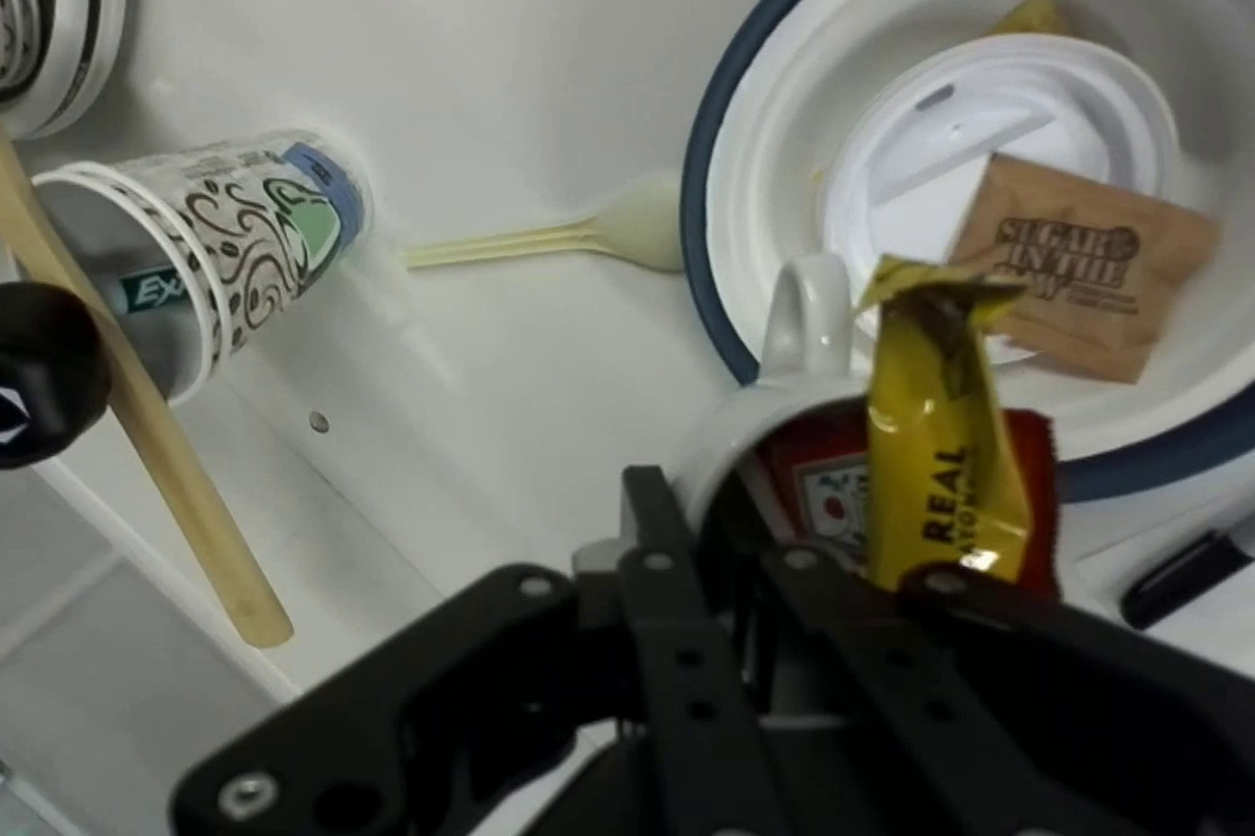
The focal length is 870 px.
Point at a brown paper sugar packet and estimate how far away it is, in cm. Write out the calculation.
Position in the image: (1087, 263)
Opposite edges: (1044, 366), (1104, 185)
Span in the image = √((1104 - 1044)² + (366 - 185)²) = 191 px
True span ≈ 5.3 cm
Distance = focal length × true span / span in the image = 870 × 5.3 / 191 = 24.1 cm
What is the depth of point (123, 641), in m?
0.40
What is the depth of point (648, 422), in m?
0.38
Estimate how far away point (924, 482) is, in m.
0.14
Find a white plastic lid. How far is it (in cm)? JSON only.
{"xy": [1046, 111], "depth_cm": 24.7}
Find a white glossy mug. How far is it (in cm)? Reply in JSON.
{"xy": [730, 429], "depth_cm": 16.2}
